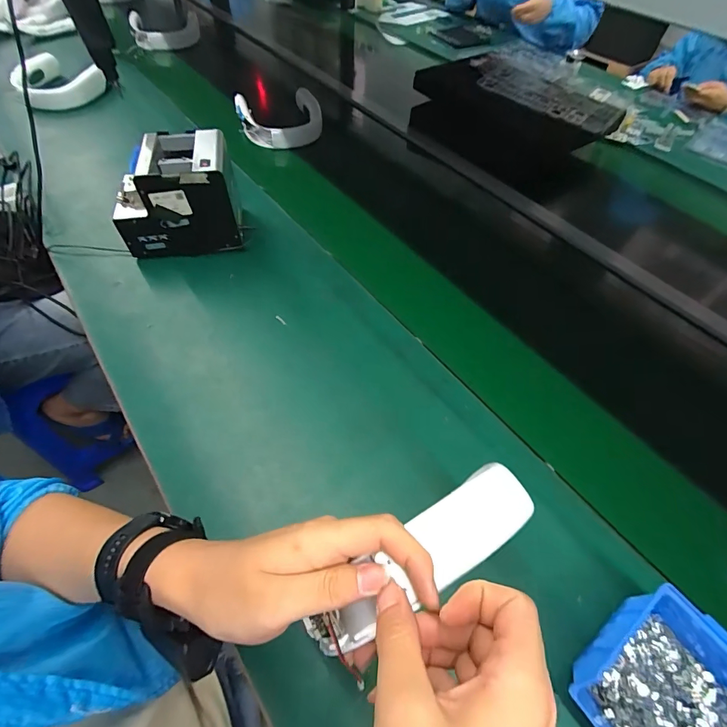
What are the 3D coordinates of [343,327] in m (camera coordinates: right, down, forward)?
(-0.031, -0.054, 0.593)

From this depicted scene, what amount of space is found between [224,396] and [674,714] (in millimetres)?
578

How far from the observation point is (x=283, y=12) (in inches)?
68.50

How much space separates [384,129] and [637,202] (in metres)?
0.951

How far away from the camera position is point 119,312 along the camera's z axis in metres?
0.609

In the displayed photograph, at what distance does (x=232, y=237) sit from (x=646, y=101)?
4.509 feet

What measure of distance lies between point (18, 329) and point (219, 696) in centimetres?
68.7

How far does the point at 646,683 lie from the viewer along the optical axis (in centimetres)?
36.0

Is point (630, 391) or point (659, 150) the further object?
point (630, 391)

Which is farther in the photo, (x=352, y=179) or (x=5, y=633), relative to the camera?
(x=352, y=179)

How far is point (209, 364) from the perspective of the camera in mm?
563

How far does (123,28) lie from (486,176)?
1533 millimetres

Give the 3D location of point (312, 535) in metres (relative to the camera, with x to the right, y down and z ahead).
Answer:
(-0.031, 0.105, 0.235)

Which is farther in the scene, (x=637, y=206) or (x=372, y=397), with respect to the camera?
(x=637, y=206)

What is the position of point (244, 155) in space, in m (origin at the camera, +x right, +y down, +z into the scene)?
(-0.299, -0.523, 0.973)

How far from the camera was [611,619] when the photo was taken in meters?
0.385

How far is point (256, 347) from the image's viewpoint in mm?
582

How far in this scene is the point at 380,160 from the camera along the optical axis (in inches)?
46.90

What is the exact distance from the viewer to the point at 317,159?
1239 millimetres

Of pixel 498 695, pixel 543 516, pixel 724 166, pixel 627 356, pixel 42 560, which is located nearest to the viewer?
pixel 498 695

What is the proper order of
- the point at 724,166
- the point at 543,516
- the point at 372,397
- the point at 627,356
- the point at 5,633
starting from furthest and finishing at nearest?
the point at 627,356 → the point at 724,166 → the point at 372,397 → the point at 543,516 → the point at 5,633

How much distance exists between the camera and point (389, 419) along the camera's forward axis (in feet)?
1.727

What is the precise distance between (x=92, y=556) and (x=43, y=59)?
1.385 metres
